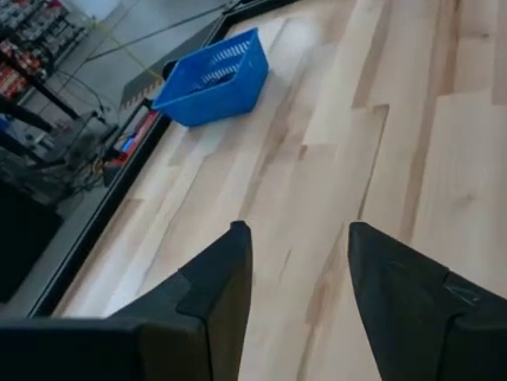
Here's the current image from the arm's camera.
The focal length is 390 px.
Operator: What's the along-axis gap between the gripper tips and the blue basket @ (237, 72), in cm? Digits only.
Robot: 37.8
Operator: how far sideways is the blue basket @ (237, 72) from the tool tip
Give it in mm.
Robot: 46 to the left
